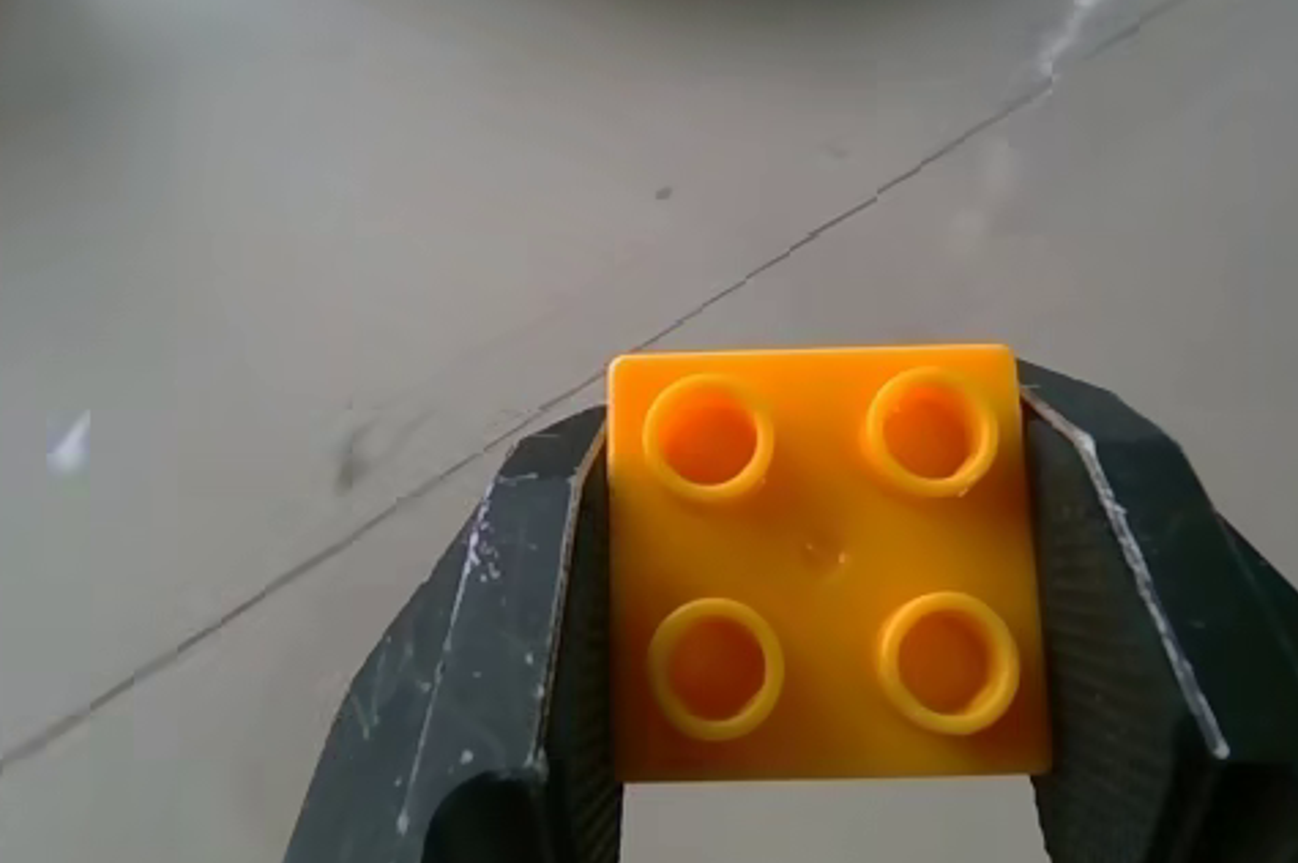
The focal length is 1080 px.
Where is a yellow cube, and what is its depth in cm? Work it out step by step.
Location: (826, 563)
Edges: (821, 350), (834, 776)
Span in the image = sqrt((834 - 821)^2 + (776 - 350)^2) = 426 px
Actual span ≈ 3.2 cm
Distance from the camera = focal length * actual span / span in the image = 1080 * 3.2 / 426 = 8.1 cm
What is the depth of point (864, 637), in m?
0.08
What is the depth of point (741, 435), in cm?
8.6
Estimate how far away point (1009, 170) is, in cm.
30.1
